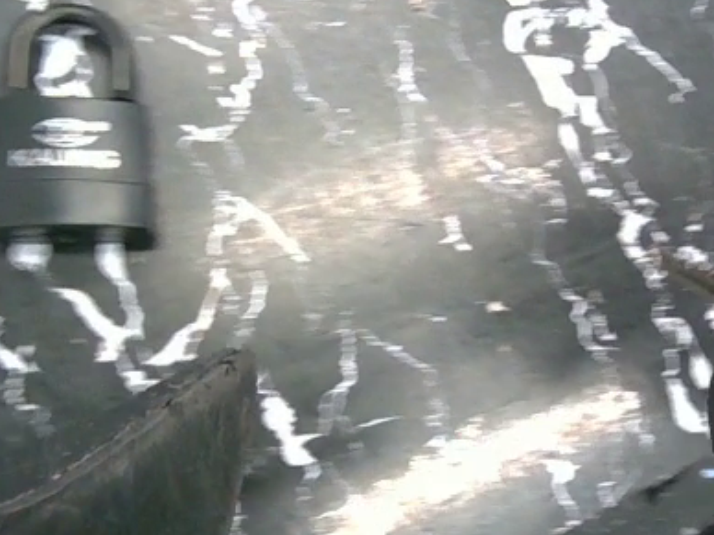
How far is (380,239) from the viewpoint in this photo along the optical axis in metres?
0.326

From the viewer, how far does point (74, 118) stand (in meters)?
0.294

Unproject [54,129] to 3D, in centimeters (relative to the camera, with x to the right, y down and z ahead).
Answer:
(-10.1, -4.7, 29.2)

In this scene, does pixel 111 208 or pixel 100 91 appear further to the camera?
pixel 100 91

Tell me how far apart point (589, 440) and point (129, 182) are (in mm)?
206

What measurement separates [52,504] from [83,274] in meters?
0.236

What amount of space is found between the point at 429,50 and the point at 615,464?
0.193m

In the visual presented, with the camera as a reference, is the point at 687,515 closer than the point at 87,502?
No

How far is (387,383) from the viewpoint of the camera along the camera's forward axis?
31.8 centimetres

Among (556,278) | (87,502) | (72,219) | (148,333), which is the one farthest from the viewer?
(556,278)

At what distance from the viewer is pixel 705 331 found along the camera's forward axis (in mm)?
336

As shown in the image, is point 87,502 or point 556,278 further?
point 556,278

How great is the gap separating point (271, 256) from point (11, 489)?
0.229m

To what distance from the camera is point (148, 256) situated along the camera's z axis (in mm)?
315

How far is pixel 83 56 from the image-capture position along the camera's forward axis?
0.322 meters

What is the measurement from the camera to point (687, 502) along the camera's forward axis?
0.328 metres

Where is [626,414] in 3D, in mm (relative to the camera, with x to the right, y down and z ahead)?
(116, 63, 327)

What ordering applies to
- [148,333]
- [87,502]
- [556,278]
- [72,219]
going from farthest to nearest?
[556,278]
[148,333]
[72,219]
[87,502]

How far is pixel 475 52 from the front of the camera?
341 millimetres

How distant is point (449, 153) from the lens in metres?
0.334

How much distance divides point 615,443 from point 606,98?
15.3 centimetres

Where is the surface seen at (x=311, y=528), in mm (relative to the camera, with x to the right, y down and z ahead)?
(-16, 100, 308)

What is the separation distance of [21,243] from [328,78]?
0.428 feet
